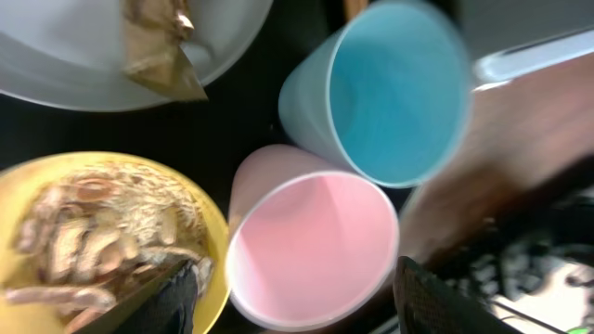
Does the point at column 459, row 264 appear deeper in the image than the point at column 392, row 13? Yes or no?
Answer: yes
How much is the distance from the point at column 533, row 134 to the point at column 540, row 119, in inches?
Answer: around 0.6 in
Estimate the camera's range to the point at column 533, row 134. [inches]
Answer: around 11.6 in
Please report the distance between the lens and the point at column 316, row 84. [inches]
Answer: around 5.0 in
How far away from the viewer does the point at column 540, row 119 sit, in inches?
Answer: around 11.6 in
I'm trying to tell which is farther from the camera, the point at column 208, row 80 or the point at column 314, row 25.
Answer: the point at column 314, row 25
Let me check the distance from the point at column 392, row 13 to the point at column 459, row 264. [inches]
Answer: around 9.8 in
